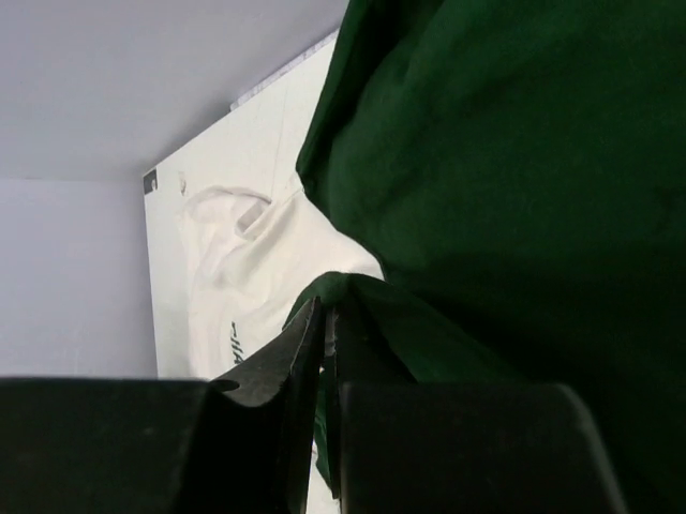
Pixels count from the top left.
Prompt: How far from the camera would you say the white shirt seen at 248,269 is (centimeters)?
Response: The camera is 40.9 centimeters from the white shirt seen at 248,269.

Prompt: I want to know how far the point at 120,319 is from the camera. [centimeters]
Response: Roughly 81.3 centimeters from the viewpoint.

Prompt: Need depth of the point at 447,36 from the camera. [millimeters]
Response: Roughly 164 millimeters.

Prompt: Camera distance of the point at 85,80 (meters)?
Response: I'd estimate 0.358 meters.

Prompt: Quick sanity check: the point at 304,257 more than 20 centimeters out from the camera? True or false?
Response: true

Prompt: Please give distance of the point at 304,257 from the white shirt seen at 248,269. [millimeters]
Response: Just about 110 millimeters.

